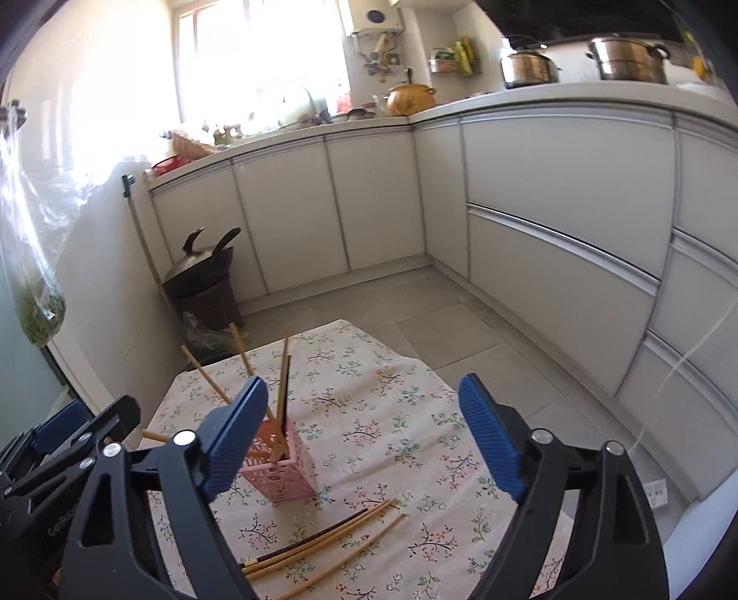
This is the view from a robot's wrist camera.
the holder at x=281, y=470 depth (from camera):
27 centimetres
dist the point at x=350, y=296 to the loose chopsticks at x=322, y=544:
113 centimetres
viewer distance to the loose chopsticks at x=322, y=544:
24 centimetres
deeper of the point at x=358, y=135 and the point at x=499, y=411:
The point at x=358, y=135
